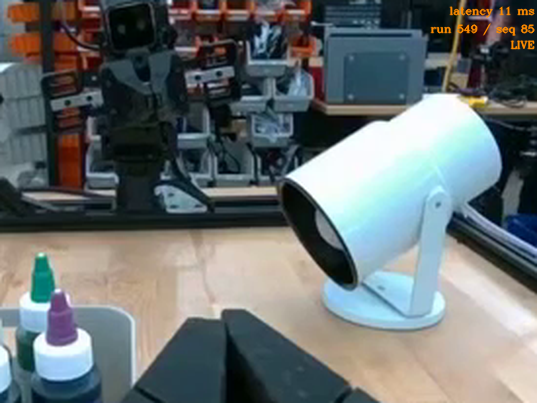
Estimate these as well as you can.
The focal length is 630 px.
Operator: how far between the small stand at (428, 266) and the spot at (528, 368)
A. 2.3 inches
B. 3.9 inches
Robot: B. 3.9 inches
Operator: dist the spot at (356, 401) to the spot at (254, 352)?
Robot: 0.7 inches.
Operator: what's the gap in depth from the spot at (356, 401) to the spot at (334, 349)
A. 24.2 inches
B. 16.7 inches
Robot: B. 16.7 inches
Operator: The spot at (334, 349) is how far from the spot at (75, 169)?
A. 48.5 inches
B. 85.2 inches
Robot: B. 85.2 inches
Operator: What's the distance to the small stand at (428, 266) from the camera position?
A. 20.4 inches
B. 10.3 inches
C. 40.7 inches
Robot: A. 20.4 inches
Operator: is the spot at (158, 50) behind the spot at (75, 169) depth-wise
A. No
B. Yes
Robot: A. No
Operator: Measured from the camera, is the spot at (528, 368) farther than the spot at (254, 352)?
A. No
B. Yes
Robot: B. Yes
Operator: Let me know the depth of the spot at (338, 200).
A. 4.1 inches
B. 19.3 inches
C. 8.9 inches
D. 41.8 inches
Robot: B. 19.3 inches
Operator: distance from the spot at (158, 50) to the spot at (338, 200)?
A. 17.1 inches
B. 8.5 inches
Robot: B. 8.5 inches
